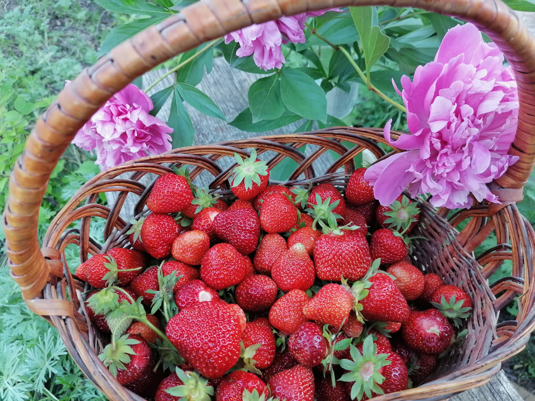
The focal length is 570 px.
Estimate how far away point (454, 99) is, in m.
0.377
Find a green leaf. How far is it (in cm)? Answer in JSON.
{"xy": [264, 124], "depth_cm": 52.4}
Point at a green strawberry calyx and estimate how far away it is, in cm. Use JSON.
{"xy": [118, 354], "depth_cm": 36.5}
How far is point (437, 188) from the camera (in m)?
0.401
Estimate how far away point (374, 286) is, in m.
0.398
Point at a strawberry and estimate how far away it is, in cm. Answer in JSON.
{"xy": [207, 337], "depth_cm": 36.1}
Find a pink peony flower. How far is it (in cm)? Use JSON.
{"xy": [452, 125], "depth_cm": 37.6}
